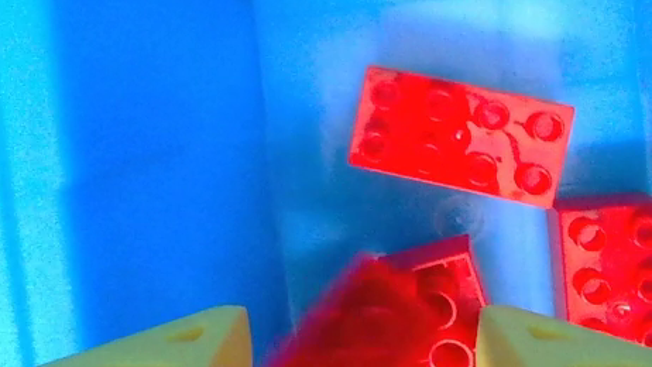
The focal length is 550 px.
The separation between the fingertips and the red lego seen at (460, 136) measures 85 mm.
